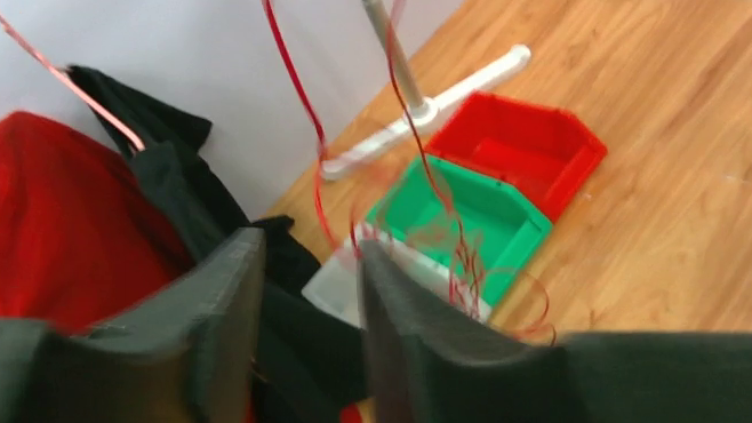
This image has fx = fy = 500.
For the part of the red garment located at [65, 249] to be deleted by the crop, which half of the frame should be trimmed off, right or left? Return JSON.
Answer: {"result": "left"}
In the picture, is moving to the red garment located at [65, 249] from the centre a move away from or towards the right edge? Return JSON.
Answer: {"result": "away from"}
